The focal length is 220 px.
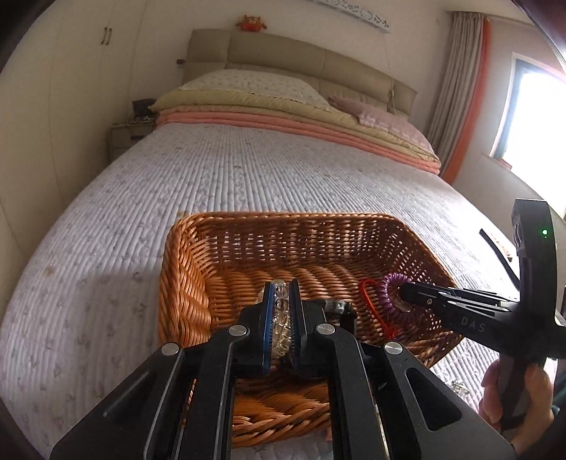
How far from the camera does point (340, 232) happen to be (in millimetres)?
248

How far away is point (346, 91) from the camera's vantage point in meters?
1.320

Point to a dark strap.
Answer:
[500,254]

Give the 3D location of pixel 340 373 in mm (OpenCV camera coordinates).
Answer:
(17, 41, 53)

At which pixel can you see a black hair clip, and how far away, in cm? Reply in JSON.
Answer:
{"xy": [336, 306], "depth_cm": 14.6}

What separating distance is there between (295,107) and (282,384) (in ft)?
3.305

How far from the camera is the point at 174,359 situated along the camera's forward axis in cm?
5.8

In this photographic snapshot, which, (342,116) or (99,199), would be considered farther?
(342,116)

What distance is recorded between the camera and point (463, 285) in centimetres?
29.5

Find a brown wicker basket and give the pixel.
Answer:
(198,283)

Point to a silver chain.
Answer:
(458,385)

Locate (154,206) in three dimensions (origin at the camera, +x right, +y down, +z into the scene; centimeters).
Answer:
(-19.5, -4.1, 28.7)

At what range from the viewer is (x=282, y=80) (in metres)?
0.885

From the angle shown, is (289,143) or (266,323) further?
(289,143)

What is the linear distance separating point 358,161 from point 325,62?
1018 millimetres

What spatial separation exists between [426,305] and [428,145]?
149.8 centimetres

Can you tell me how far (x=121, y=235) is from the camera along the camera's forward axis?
0.744 feet

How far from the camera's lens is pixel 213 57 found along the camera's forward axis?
40.52 inches

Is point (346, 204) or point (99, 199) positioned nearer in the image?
point (99, 199)

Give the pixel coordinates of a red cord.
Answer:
[370,297]

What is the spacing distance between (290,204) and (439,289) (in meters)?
0.276

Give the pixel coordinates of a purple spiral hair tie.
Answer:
(391, 288)

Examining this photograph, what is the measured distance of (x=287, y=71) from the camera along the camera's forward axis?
1.188m
